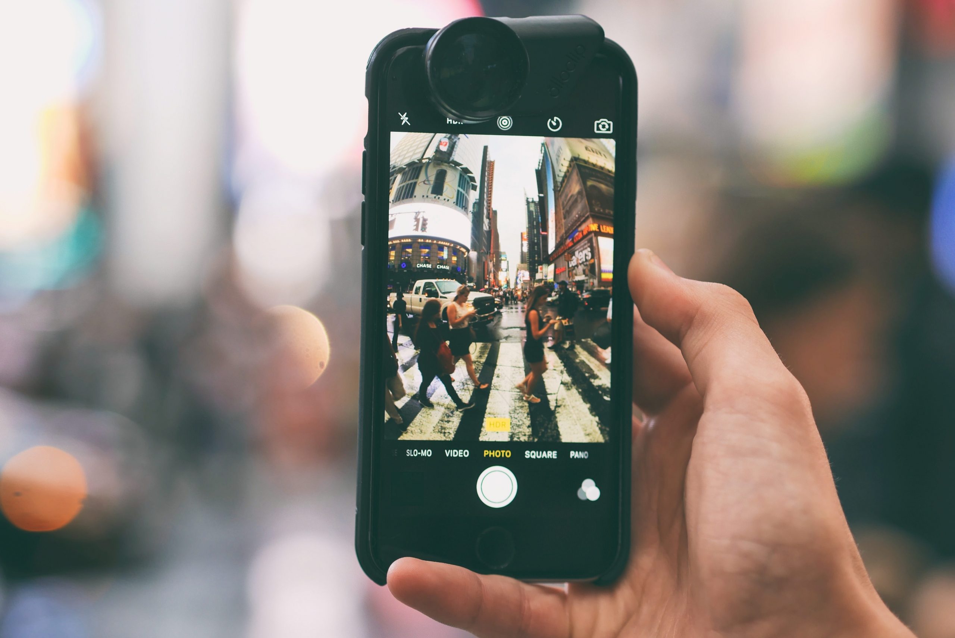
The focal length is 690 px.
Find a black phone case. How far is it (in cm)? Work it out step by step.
Position in the image: (378, 273)
Edges: (382, 582), (435, 29)
Span in pixels = √((435 - 382)² + (582 - 29)²) = 556 px
True span ≈ 14.3 cm
Distance = focal length × true span / span in pixels = 690 × 14.3 / 556 = 17.7 cm
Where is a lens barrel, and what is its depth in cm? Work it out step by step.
Position in the image: (476, 68)
Edges: (451, 115), (500, 21)
Span in pixels = √((500 - 451)² + (115 - 21)²) = 106 px
True span ≈ 2.6 cm
Distance = focal length × true span / span in pixels = 690 × 2.6 / 106 = 16.9 cm
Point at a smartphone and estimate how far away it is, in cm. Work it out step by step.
Position in the image: (470, 242)
Edges: (493, 570), (500, 20)
Span in pixels = √((500 - 493)² + (570 - 20)²) = 550 px
True span ≈ 14.2 cm
Distance = focal length × true span / span in pixels = 690 × 14.2 / 550 = 17.8 cm
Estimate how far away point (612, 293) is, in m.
0.179
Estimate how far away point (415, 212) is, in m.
0.177
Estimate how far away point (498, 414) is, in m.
0.178
